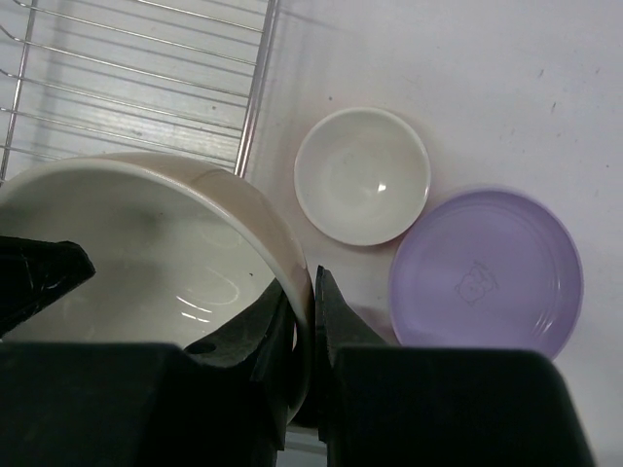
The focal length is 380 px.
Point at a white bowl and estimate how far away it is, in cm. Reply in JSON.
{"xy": [362, 167], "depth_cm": 37.8}
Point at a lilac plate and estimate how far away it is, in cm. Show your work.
Position in the image: (488, 268)
Edge pixels: (393, 262), (582, 278)
Apparent span = sqrt((582 - 393)^2 + (278 - 262)^2) = 190 px
True span: about 19.4 cm
Depth = focal length * true span / apparent span = 380 * 19.4 / 190 = 38.8 cm
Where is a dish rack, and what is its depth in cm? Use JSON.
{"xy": [115, 75], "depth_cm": 35.8}
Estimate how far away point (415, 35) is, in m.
0.380
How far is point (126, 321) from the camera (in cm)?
16.7
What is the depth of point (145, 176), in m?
0.104
